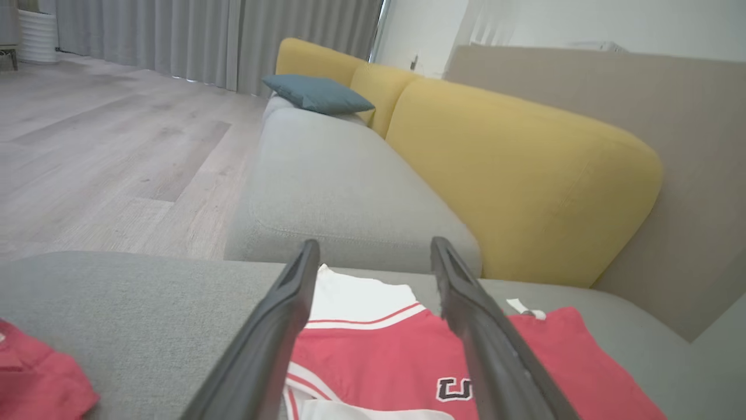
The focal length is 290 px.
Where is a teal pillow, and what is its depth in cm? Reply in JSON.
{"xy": [315, 94], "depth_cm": 145.6}
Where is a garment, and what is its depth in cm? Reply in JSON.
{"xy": [376, 360], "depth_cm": 27.0}
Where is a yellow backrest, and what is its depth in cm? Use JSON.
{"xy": [545, 177], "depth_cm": 60.9}
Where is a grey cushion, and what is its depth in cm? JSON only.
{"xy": [335, 191], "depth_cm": 63.7}
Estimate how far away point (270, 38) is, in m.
2.946
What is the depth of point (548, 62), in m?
1.015
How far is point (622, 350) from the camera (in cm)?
40.8
